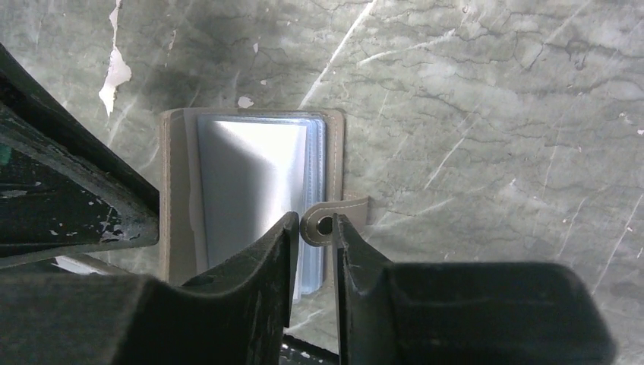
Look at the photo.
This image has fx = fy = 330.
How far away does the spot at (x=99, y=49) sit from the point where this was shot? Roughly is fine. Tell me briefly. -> 188 mm, roughly.
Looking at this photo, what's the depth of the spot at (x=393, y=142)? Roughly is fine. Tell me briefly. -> 169 mm.
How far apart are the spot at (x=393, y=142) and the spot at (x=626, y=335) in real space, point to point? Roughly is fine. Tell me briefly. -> 157 mm or so.
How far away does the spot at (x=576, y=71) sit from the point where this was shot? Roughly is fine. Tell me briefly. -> It's about 146 mm away.
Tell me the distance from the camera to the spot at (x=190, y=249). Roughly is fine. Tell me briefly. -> About 176 mm from the camera.
